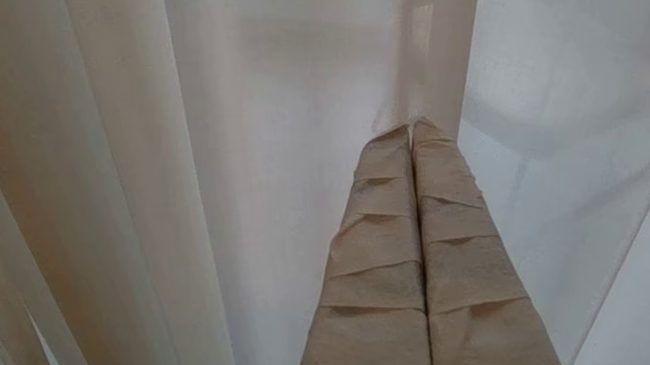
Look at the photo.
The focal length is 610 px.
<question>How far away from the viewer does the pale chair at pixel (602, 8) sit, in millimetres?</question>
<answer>339 millimetres.</answer>
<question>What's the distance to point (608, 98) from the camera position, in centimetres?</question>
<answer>37.9 centimetres.</answer>
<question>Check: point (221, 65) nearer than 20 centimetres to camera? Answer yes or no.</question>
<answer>No.</answer>
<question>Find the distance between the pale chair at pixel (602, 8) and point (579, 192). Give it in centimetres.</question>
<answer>14.8 centimetres.</answer>
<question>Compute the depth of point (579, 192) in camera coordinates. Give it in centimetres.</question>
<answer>43.7 centimetres.</answer>
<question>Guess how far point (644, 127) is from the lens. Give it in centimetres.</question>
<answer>39.0 centimetres.</answer>
